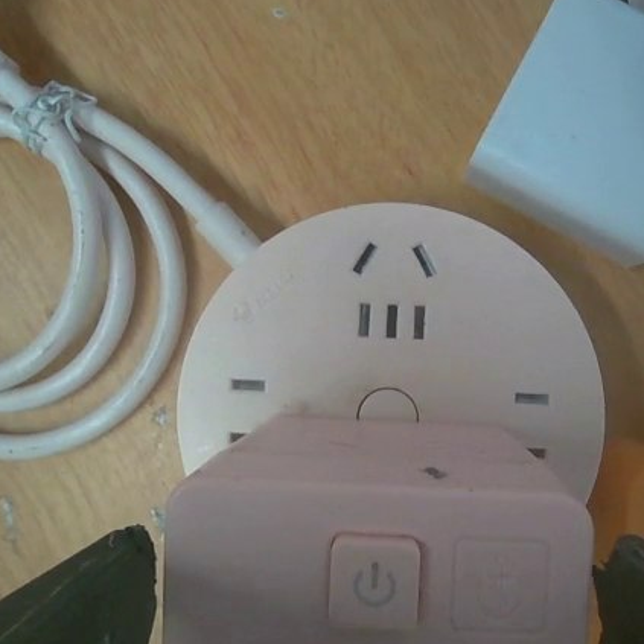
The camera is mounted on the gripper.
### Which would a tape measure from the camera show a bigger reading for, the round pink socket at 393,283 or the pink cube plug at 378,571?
the round pink socket

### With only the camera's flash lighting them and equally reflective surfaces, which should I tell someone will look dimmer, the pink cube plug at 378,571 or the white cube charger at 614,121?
the white cube charger

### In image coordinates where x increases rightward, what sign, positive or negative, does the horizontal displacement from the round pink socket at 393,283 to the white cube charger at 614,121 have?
positive

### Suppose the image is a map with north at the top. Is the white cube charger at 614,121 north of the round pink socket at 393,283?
yes

